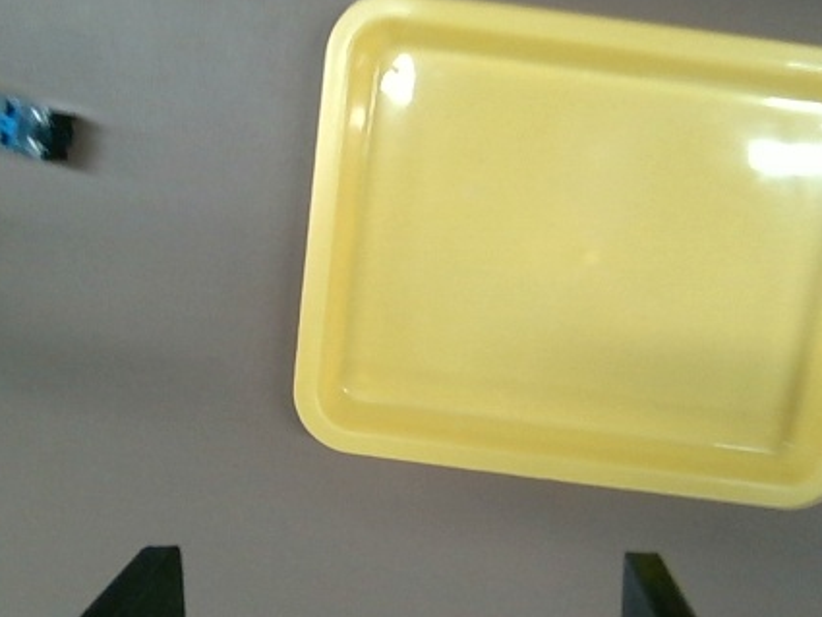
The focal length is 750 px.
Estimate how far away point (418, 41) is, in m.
0.428
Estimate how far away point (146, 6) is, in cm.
43.5
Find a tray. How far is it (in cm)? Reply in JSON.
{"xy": [606, 242], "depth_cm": 45.0}
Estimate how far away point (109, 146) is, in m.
0.448
